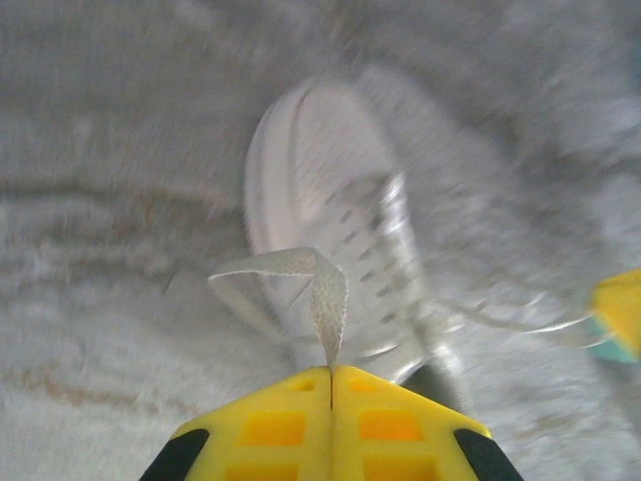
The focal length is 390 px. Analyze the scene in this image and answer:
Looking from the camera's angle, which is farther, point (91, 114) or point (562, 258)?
point (562, 258)

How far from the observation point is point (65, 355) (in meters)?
0.233

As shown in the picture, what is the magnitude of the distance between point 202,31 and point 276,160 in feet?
0.392

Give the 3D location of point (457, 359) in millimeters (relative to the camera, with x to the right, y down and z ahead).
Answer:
(109, 98, 324)

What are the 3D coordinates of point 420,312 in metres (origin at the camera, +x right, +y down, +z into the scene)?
(0.048, 0.036, 0.199)

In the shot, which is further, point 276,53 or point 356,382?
point 276,53

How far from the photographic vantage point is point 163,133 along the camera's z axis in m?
0.265

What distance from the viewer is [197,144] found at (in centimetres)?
27.2

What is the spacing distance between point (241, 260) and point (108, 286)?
3.32 inches

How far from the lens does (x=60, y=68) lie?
0.248 metres

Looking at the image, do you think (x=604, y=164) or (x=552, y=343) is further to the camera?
(x=604, y=164)

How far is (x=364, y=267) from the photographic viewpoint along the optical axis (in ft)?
0.726

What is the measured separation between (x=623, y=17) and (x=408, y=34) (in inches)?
11.67

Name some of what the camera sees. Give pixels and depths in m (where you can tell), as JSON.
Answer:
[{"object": "shoe", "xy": [331, 200], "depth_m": 0.235}, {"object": "flat white lace", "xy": [326, 291]}]

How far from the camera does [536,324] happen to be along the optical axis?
1.166 ft

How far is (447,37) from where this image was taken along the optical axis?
14.01 inches

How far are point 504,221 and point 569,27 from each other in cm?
23.8

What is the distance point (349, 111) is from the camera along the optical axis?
0.246 meters
